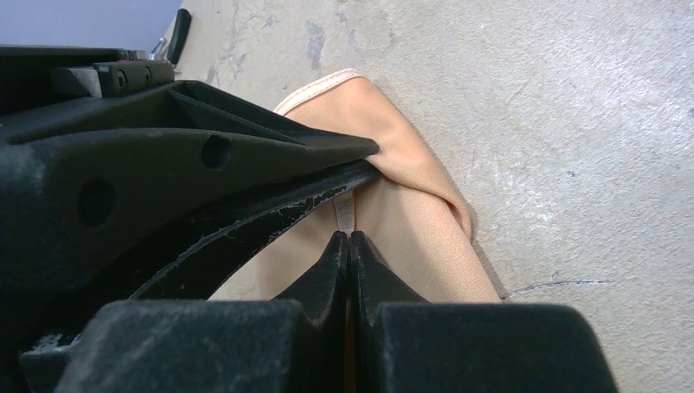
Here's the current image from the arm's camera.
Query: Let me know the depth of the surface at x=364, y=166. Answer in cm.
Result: 14.1 centimeters
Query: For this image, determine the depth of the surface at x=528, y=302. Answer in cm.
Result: 11.2 centimeters
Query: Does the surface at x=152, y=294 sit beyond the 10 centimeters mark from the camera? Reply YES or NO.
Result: NO
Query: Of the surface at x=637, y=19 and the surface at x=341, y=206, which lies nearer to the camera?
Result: the surface at x=637, y=19
